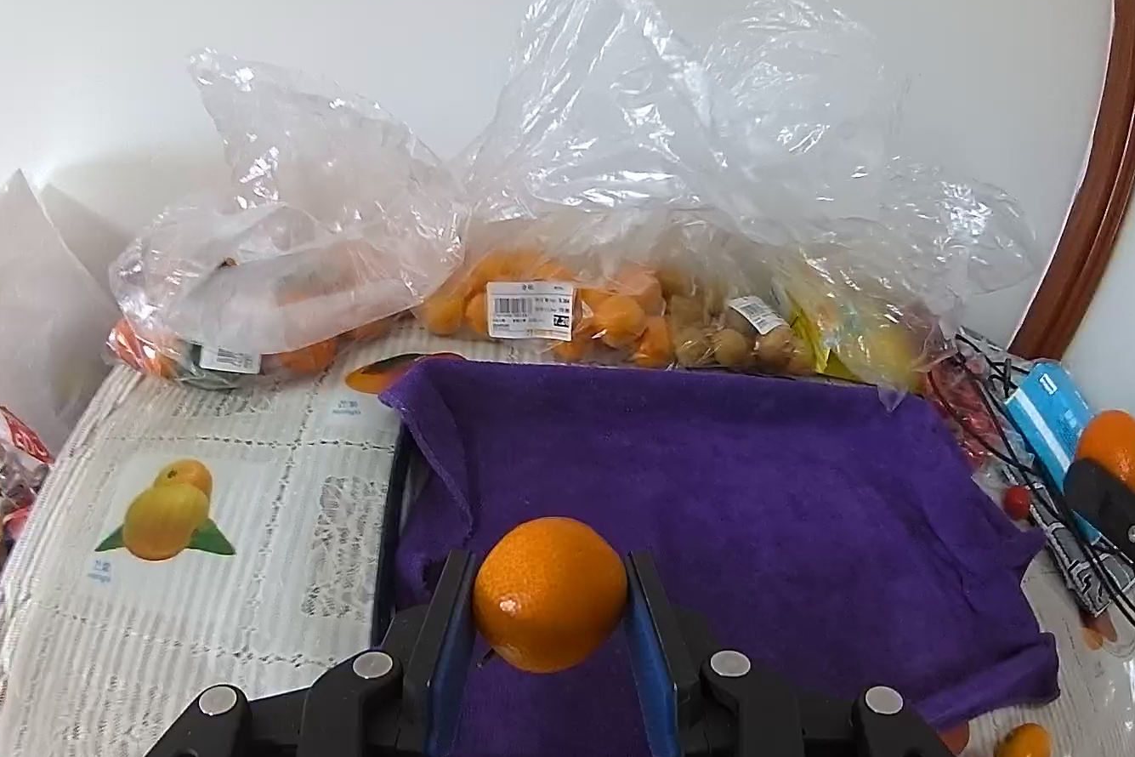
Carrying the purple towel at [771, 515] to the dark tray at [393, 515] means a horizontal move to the left in the frame.
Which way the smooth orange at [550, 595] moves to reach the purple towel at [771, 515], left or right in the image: right.
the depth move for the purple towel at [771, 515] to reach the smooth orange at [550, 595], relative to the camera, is closer
